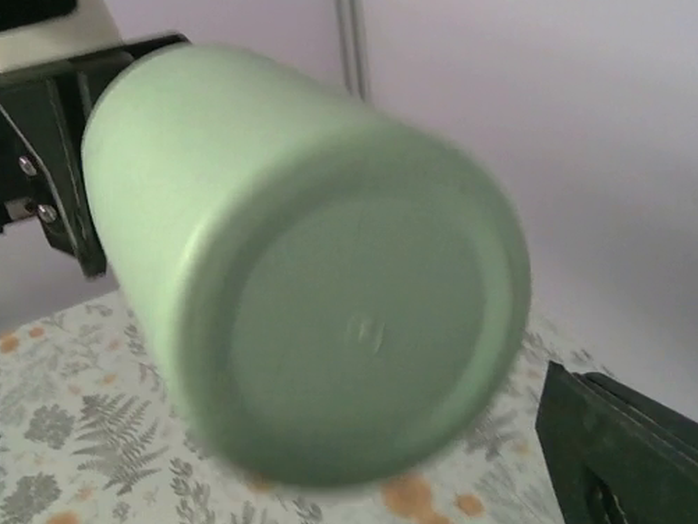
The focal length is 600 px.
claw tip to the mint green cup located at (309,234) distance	3.3cm.
